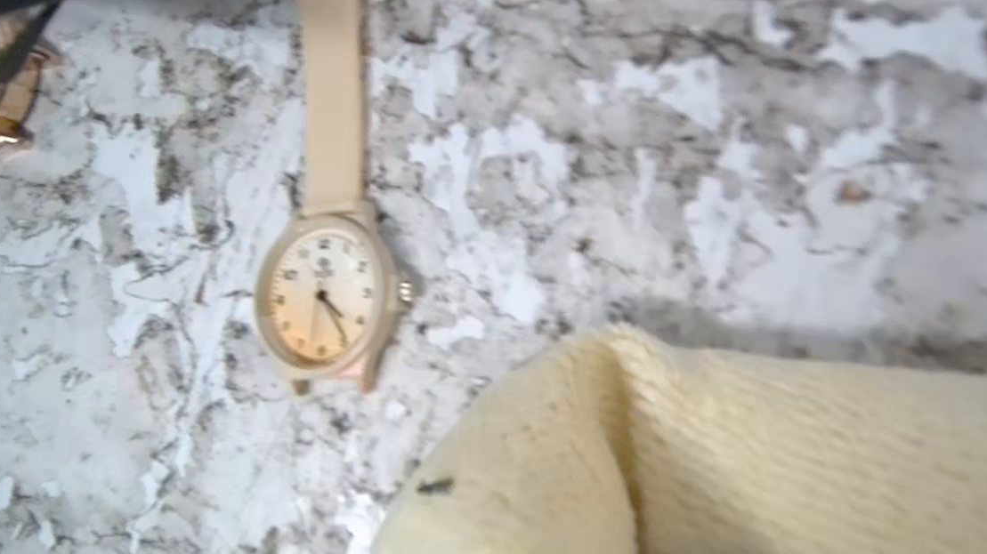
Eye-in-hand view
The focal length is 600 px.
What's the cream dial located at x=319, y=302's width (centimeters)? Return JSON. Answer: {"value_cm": 2.6}
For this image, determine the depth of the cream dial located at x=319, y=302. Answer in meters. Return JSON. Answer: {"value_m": 0.126}
